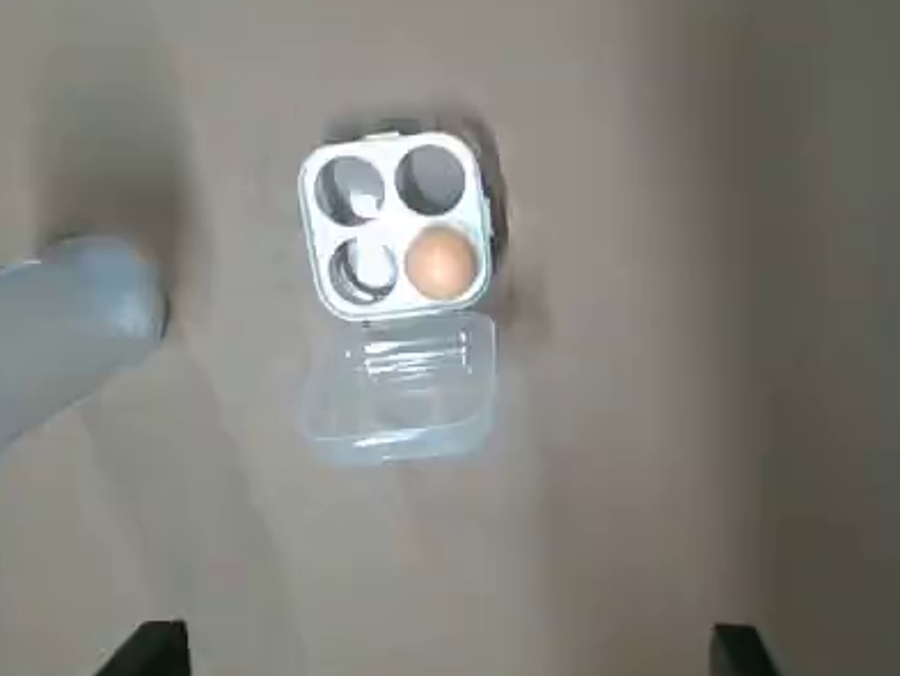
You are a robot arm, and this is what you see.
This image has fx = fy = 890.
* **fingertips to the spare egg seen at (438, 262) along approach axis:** 34.2 cm
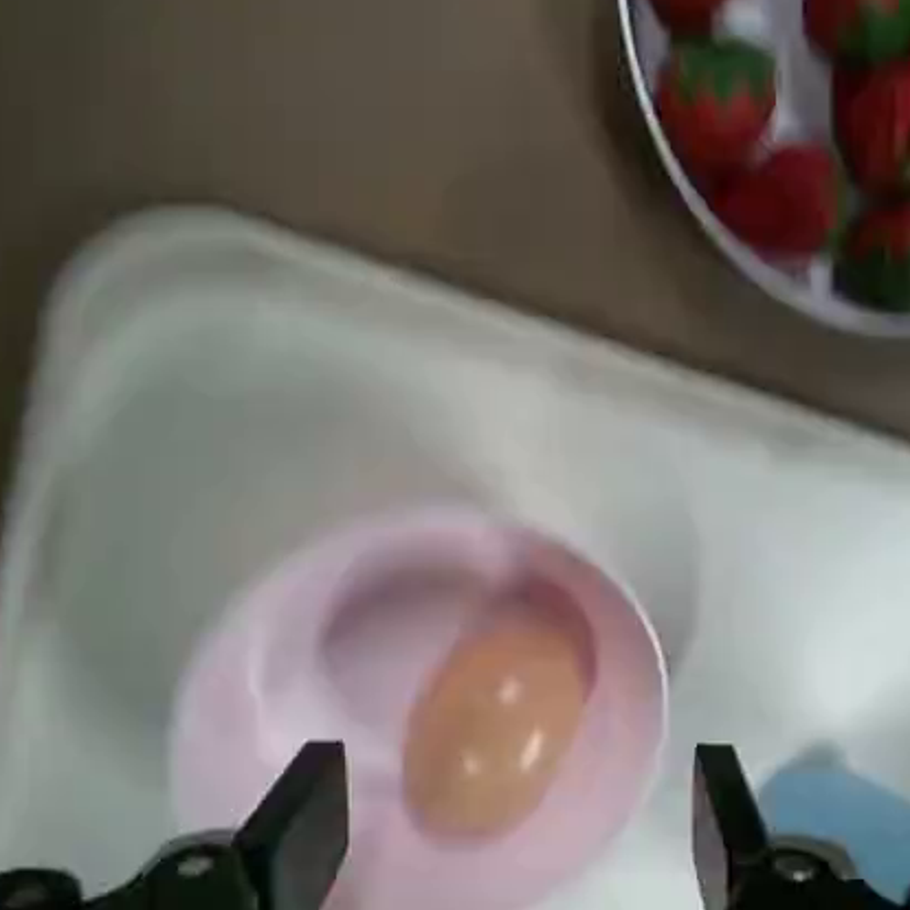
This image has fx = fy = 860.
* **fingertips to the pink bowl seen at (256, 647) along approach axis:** 4.6 cm
